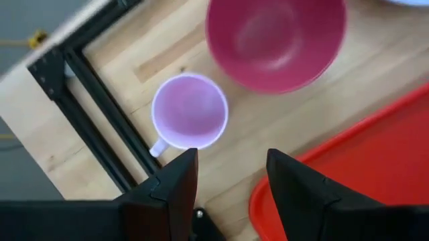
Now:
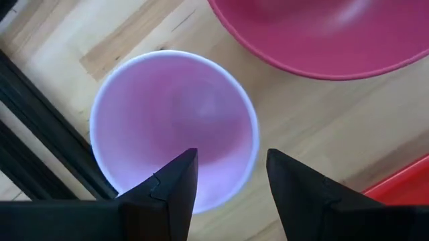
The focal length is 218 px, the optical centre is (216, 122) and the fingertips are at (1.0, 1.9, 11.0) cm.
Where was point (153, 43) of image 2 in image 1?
[178, 65]
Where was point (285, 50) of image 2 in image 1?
[249, 78]
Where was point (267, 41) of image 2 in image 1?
[239, 72]
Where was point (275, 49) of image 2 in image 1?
[243, 77]
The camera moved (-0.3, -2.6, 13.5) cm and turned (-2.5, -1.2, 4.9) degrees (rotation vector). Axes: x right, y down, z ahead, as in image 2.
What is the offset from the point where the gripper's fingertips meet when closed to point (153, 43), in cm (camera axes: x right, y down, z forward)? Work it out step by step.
Match in image 1: (178, 65)
Lens distortion: small
With the camera's turn undone = (178, 65) rotated by (2.5, 1.2, -4.9) degrees = (177, 58)
Disparity in x = 177 - 153 = 24 px
Pixels from centre = 177 - 216 = -39 px
Depth = (focal length * move right - pixels from centre * move ahead) / disparity = (218 * (-0.3) - (-39) * 13.5) / 24 = (-65.4 - (-526.5)) / 24 = 461.1 / 24 = 19.2 cm
Right of the camera = (x - centre x) * depth / focal length = (153 - 216) * 19.2 / 218 = -5.5 cm
Down from the camera = (y - centre y) * depth / focal length = (43 - 122) * 19.2 / 218 = -7.0 cm
From the fingertips = (right, down, depth) - fingertips = (-5.5, -7.0, 19.2) - (1.0, 1.9, 11.0) = (-6.5, -8.9, 8.2) cm
Between the fingers? no
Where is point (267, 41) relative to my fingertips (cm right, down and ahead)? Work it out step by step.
Match in image 1: (239, 72)
Lens distortion: small
With the camera's turn undone = (239, 72) rotated by (2.5, 1.2, -4.9) degrees = (239, 60)
Disparity in x = 239 - 267 = -28 px
Pixels from centre = 239 - 216 = 23 px
Depth = (focal length * move right - pixels from centre * move ahead) / disparity = (218 * (-0.3) - 23 * 13.5) / (-28) = (-65.4 - 310.5) / (-28) = -375.9 / (-28) = 13.4 cm
Right of the camera = (x - centre x) * depth / focal length = (267 - 216) * 13.4 / 218 = 3.1 cm
Down from the camera = (y - centre y) * depth / focal length = (41 - 122) * 13.4 / 218 = -5.0 cm
From the fingertips = (right, down, depth) - fingertips = (3.1, -5.0, 13.4) - (1.0, 1.9, 11.0) = (2.1, -6.9, 2.4) cm
Between the fingers? no
